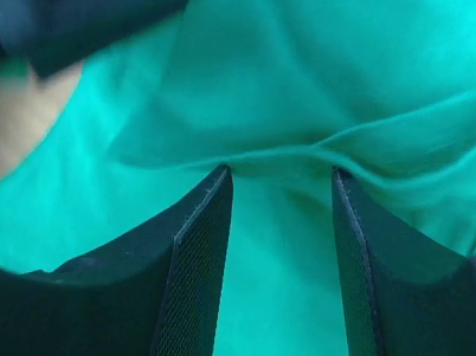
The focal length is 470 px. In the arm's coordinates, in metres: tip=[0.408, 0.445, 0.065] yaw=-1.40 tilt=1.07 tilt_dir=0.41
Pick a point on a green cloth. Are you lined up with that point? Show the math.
Green cloth: at (462, 45)
Going straight down, the gripper lands at: (318, 178)
Gap right in the image ≈ 0.055 m
Gap up in the image ≈ 0.047 m
Image right, in the arm's axes = (cos(yaw), sin(yaw)) = (cos(-1.40), sin(-1.40)) = (0.170, -0.985)
Image up, in the arm's axes = (-sin(yaw), cos(yaw)) = (0.985, 0.170)
Move = gap right × image right + gap up × image up = 0.055 × (0.170, -0.985) + 0.047 × (0.985, 0.170) = (0.056, -0.046) m
Target = tip + move = (0.408, 0.445) + (0.056, -0.046) = (0.464, 0.399) m
Distance to move = √(0.056² + (-0.046)²) = 0.072 m
Lined up (within 0.02 m)? 0.072 ≥ 0.02, so no
